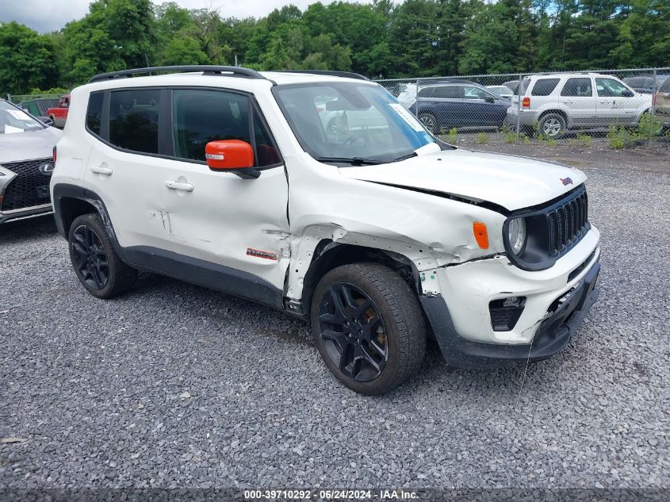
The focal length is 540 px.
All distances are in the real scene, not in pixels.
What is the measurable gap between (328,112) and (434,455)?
2248 millimetres

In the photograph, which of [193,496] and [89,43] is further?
[89,43]

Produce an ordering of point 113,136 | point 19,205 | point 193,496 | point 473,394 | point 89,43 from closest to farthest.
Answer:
point 193,496, point 473,394, point 113,136, point 19,205, point 89,43

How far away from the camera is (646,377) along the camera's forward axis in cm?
329

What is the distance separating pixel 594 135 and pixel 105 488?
14601mm

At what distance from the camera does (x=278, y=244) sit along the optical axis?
3434 millimetres

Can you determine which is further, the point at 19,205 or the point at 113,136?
the point at 19,205

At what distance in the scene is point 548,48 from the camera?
169 feet

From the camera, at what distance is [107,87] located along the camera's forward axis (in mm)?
4551

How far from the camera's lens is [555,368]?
3434 mm

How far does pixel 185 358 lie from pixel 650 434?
2.85m

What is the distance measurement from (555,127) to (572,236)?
472 inches

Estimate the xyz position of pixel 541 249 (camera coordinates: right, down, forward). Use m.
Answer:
(1.12, -0.01, 2.93)

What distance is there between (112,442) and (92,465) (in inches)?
7.1

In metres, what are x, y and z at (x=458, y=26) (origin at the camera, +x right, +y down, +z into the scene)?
(14.94, -27.10, 65.31)

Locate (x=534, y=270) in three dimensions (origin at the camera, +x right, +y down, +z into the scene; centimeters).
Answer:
(103, 10, 279)

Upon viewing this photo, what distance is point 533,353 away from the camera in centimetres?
283

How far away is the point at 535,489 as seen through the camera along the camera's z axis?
247 cm

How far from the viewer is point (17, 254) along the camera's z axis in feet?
21.0

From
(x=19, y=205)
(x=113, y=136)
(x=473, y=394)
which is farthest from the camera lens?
(x=19, y=205)

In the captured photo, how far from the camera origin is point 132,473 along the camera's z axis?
2.67m

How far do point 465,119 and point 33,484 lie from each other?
14525mm

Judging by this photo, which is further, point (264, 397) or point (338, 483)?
point (264, 397)
